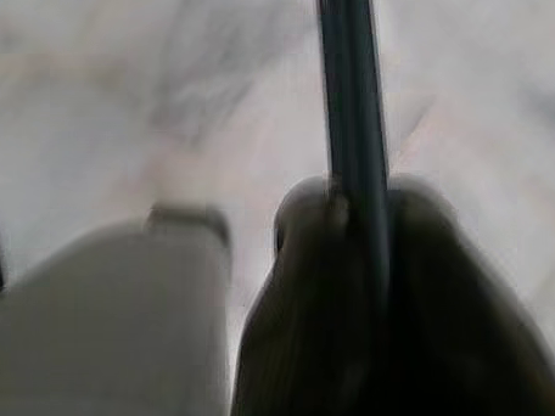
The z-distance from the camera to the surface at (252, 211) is 64.0 centimeters.
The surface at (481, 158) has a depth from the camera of 65.9 centimeters.
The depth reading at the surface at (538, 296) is 68.1 centimeters.
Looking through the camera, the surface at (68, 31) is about 60.1 centimeters away.
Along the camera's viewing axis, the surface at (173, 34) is 61.2 centimeters out.
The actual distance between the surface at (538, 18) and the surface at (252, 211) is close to 46.9 centimeters.
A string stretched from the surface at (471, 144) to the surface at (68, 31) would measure 54.3 centimeters.
